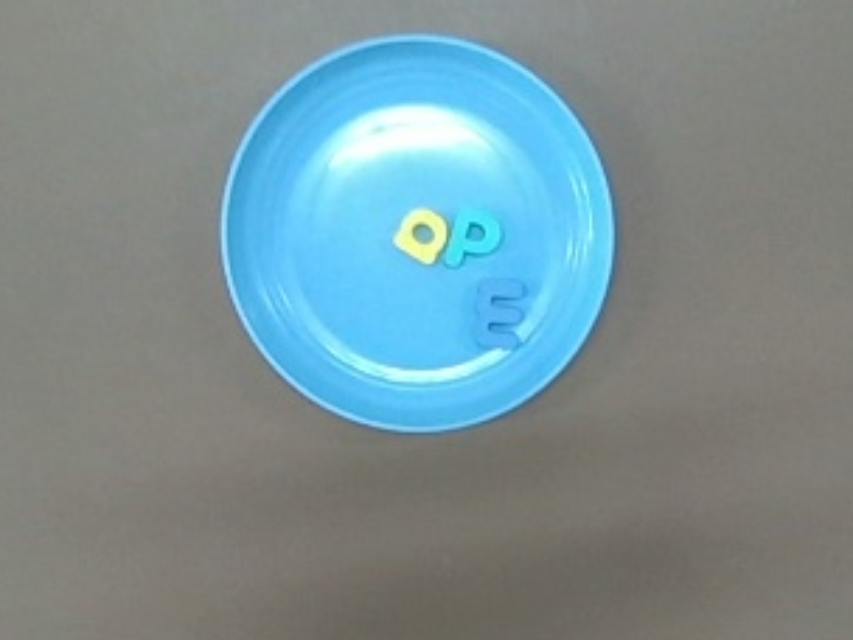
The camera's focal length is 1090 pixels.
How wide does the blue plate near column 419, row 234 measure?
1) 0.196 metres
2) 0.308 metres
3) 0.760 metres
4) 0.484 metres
1) 0.196 metres
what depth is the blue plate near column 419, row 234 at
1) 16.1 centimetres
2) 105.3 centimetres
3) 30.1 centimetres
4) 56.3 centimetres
4) 56.3 centimetres
